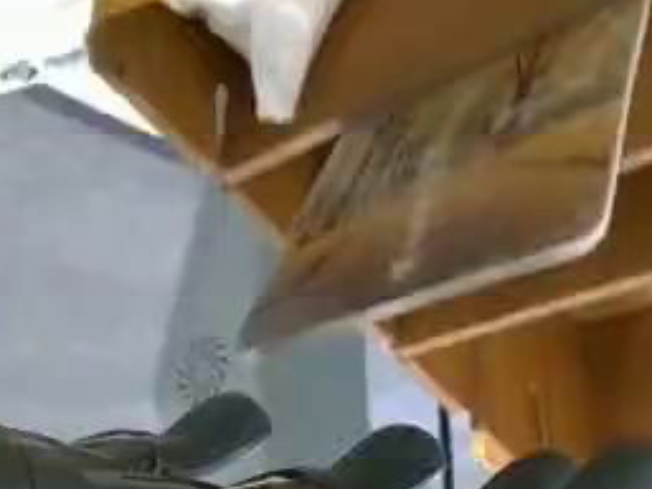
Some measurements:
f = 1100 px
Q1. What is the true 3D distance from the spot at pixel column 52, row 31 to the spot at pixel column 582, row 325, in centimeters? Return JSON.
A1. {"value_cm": 14.5}

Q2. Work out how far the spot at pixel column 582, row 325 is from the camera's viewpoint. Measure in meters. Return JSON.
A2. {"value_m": 0.273}

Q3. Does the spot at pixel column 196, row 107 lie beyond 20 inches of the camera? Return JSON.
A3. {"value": false}

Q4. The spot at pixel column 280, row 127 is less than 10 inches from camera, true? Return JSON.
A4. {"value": true}

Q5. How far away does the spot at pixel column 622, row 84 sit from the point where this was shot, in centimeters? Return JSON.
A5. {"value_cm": 13.0}

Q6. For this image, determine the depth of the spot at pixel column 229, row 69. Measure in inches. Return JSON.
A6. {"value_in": 7.8}

